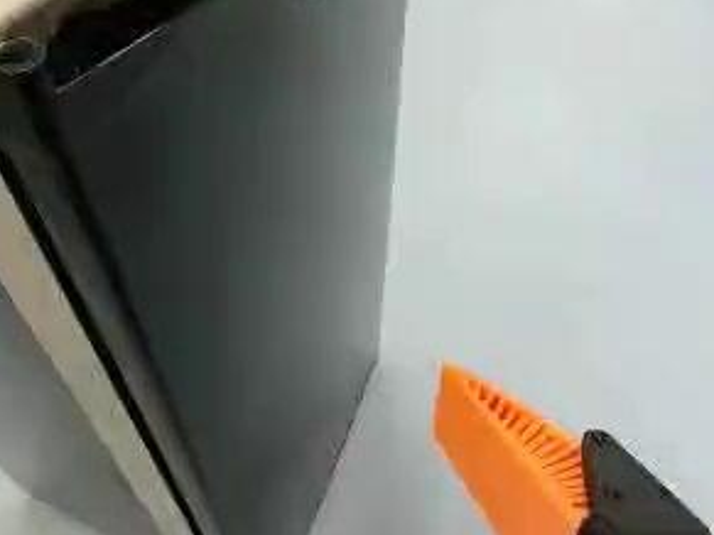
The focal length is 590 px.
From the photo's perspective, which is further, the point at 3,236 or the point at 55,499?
the point at 55,499

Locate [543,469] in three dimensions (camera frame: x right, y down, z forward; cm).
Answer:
(4.0, 4.6, 14.8)

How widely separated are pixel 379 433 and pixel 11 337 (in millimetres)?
677

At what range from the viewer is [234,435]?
17.36 inches

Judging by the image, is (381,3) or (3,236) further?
(381,3)

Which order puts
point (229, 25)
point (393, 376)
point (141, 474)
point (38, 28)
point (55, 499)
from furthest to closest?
point (393, 376), point (55, 499), point (141, 474), point (229, 25), point (38, 28)

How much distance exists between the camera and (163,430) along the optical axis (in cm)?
35.4

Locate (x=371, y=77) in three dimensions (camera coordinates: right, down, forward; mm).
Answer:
(11, -166, 524)

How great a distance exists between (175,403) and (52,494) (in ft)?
1.74

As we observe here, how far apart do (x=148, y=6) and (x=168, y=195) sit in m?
0.08

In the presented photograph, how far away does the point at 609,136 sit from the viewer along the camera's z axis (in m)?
1.43

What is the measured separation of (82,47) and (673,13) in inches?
76.72

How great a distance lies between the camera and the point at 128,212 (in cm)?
23.6

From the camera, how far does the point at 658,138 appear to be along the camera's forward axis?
4.672 ft

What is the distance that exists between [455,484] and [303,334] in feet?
1.50

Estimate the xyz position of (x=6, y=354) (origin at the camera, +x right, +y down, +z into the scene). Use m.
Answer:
(-0.236, 0.061, 0.359)

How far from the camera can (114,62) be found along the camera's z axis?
7.88 inches

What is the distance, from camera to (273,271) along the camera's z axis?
16.72 inches

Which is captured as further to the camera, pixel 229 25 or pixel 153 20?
pixel 229 25

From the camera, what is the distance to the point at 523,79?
1.58 meters

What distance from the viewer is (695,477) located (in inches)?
36.75

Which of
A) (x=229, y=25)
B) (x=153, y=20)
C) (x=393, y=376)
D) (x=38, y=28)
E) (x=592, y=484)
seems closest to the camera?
(x=592, y=484)

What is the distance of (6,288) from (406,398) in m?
0.76
